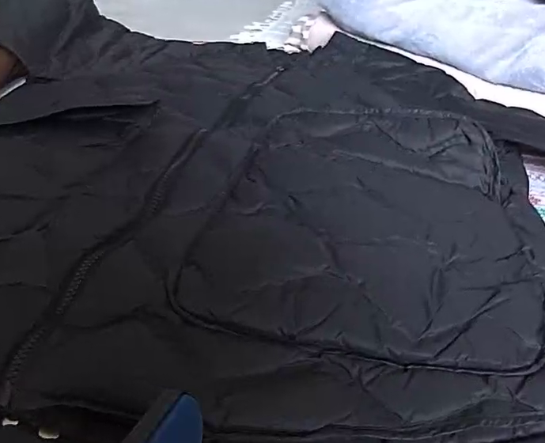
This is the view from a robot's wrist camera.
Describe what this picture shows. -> A black quilted jacket with a front zipper is spread out flat, with pale blue fabric behind it and a blue-and-black object poking in at the bottom edge.
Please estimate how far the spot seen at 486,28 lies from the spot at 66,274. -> 63.7 centimeters
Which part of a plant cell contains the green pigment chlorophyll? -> The chloroplast
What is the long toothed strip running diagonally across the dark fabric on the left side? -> A zipper
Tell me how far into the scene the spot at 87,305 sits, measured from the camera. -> 24.4 centimeters
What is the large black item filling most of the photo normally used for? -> Wearing to keep warm
